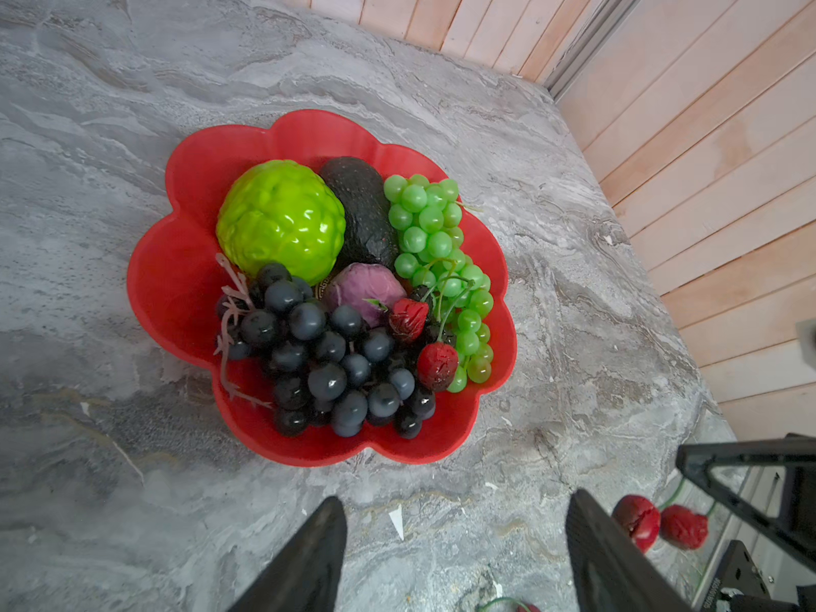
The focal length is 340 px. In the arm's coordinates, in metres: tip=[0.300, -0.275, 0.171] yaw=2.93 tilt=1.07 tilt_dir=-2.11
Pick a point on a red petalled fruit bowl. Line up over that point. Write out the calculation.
Red petalled fruit bowl: pixel (175, 281)
Going straight down, the gripper lands at: (323, 522)
Error right in the picture: about -0.107 m
Error up in the picture: about 0.107 m
Picture right, in the arm's axes = (cos(yaw), sin(yaw)) = (cos(2.93), sin(2.93)) = (-0.978, 0.210)
Picture up, in the arm's axes = (-sin(yaw), cos(yaw)) = (-0.210, -0.978)
Move = error right * picture right + error up * picture up = -0.107 * (-0.978, 0.210) + 0.107 * (-0.210, -0.978) = (0.082, -0.127) m
Target = tip + move = (0.300, -0.275) + (0.082, -0.127) = (0.382, -0.402) m
Distance to move = sqrt(0.082^2 + (-0.127)^2) = 0.151 m
Lined up to begin with (within 0.02 m)? 0.151 >= 0.02, so no
